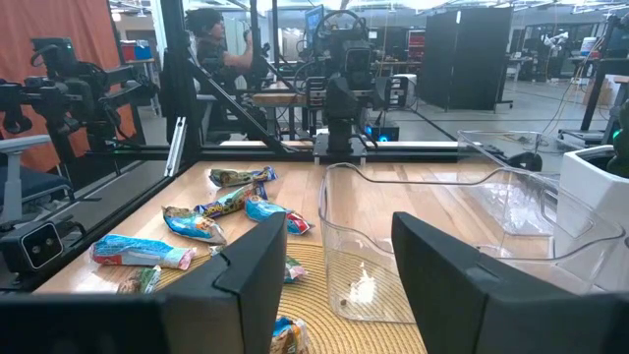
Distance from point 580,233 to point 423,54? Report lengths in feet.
18.6 feet
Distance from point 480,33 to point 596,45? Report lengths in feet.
6.1 feet
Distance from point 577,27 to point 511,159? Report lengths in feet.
18.1 feet
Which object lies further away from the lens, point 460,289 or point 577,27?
point 577,27
